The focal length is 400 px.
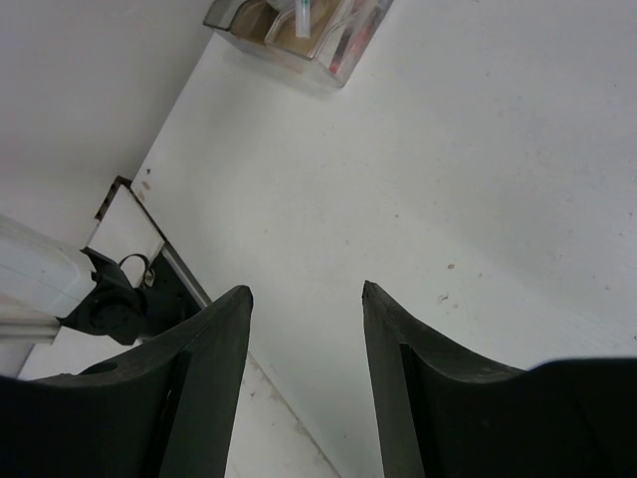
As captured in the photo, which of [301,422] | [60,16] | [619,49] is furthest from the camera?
[60,16]

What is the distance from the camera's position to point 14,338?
0.667m

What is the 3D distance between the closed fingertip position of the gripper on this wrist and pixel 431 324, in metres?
0.210

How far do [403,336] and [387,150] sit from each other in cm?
32.0

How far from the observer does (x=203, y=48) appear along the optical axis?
2.155 feet

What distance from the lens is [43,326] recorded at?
0.708 meters

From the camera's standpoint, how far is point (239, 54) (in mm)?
567

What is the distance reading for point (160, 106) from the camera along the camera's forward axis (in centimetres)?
67.0

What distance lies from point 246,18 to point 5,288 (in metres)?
0.387

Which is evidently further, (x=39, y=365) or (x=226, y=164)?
(x=39, y=365)

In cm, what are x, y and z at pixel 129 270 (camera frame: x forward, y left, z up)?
(61.0, 29.7, -4.5)

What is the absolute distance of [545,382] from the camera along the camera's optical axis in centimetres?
3.4

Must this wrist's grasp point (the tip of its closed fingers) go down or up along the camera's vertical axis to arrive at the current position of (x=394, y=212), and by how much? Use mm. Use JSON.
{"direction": "up", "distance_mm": 46}

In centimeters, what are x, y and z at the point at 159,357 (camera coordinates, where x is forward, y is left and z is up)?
(8.0, 3.3, -2.4)

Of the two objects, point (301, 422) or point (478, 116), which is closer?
point (478, 116)

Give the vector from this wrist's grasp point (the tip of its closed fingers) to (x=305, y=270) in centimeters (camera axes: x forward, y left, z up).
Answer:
(26.8, 1.1, -1.1)

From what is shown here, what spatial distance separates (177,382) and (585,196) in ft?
1.014

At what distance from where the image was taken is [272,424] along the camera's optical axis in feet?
1.306

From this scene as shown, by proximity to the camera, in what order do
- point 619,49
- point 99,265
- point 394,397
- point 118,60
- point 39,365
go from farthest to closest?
1. point 39,365
2. point 118,60
3. point 99,265
4. point 619,49
5. point 394,397

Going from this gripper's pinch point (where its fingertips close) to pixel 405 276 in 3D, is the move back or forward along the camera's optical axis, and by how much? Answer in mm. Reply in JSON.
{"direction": "forward", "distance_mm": 201}

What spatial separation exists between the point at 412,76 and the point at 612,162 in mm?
194

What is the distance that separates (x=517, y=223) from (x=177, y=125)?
20.62 inches

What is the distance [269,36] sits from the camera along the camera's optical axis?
43.1cm

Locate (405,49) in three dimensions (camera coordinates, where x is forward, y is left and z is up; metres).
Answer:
(0.400, -0.087, 0.197)

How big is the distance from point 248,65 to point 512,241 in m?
0.428

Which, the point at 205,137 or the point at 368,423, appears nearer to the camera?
the point at 368,423

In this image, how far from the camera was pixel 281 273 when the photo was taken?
0.435 metres
